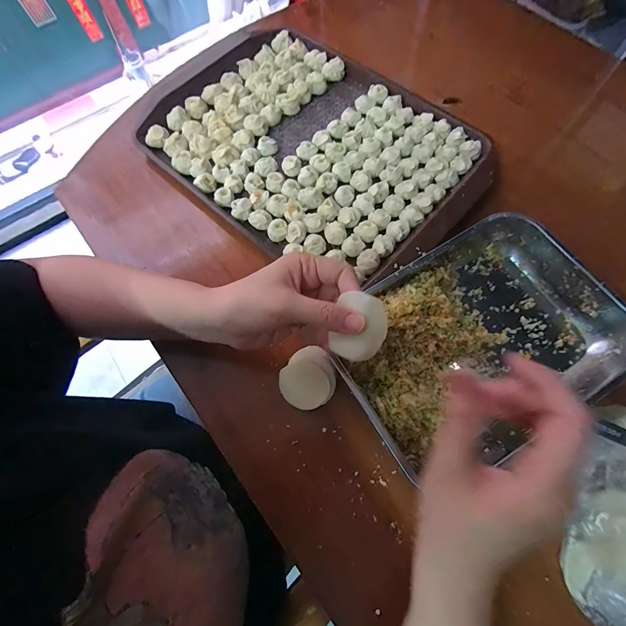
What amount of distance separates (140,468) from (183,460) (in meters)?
0.076

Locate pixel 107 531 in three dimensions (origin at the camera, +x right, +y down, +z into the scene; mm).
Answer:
(-138, 147, 221)

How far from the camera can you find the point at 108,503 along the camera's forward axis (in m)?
0.234

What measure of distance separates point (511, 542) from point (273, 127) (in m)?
0.487

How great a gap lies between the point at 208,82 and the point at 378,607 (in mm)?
625

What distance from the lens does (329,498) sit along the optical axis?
11.66 inches

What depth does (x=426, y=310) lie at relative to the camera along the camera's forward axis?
314 millimetres

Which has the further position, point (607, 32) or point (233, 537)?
point (607, 32)

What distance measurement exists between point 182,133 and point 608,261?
1.846ft

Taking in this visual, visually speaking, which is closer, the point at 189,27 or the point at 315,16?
the point at 315,16

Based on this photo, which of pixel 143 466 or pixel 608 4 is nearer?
pixel 143 466

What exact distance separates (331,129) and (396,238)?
0.177 meters

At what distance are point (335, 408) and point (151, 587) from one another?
18.8 cm

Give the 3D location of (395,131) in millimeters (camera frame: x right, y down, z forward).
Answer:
(104, -229, 415)

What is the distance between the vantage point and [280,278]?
25.4 centimetres

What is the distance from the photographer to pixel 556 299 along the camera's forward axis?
344 mm

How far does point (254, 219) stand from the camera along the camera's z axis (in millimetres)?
379

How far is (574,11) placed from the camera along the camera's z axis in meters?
0.681

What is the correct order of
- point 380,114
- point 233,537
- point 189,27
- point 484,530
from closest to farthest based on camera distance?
point 484,530 < point 233,537 < point 380,114 < point 189,27

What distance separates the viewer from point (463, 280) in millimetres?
358

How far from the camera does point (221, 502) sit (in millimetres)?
365

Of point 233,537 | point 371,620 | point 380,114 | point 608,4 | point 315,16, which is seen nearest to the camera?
point 371,620

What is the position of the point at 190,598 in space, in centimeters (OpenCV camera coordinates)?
(-8.9, 20.7, 23.8)
